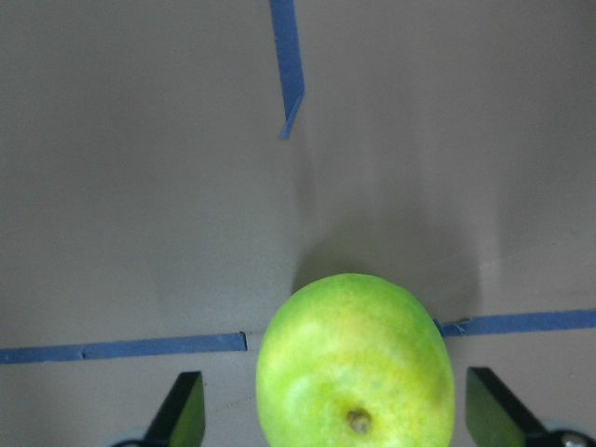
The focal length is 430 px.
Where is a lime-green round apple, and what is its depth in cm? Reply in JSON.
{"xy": [355, 372], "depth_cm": 14.9}
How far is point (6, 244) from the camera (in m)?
0.229
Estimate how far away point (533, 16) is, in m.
0.168
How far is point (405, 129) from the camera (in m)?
0.185
